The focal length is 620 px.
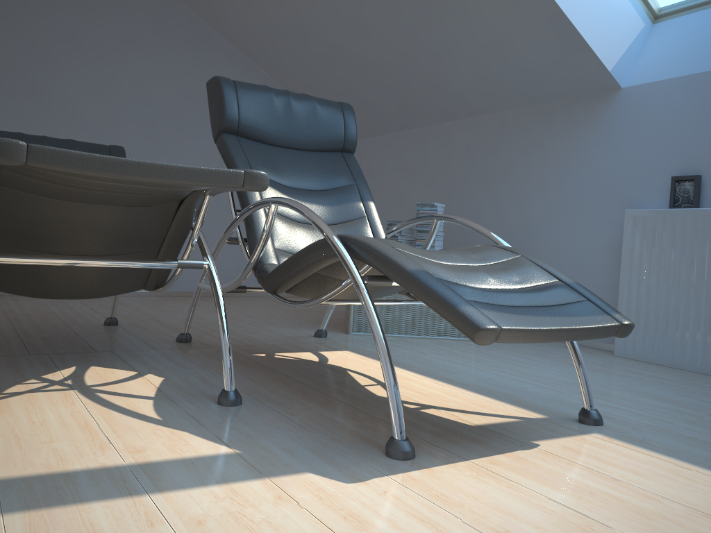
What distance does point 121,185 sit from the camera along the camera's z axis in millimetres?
1522

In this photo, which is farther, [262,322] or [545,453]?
[262,322]

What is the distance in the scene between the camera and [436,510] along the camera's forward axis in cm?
123

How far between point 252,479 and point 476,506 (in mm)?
476

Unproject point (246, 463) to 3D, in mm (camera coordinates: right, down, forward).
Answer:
(-251, 454, 1421)

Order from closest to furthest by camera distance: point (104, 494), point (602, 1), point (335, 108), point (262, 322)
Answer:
1. point (104, 494)
2. point (335, 108)
3. point (602, 1)
4. point (262, 322)

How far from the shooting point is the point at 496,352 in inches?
127

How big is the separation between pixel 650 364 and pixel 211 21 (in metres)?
4.12

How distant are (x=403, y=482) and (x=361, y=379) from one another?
1.01 metres

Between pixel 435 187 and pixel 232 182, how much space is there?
11.4 ft

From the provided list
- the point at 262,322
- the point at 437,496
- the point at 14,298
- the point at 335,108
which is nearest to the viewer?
the point at 437,496

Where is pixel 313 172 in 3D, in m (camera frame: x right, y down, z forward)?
(-0.20, -0.44, 2.89)

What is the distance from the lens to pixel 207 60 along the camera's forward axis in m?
5.12

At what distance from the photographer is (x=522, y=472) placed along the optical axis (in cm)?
147

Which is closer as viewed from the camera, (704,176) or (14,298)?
(704,176)

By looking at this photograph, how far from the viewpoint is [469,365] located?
282 cm

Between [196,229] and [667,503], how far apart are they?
1530 millimetres

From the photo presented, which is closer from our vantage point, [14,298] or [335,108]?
[335,108]

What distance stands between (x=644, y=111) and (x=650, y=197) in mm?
481

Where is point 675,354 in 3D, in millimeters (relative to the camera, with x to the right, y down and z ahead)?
(1597, 441, 3069)

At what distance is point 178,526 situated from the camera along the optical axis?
1094 mm

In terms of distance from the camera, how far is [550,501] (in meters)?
1.31

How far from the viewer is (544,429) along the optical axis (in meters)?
1.85
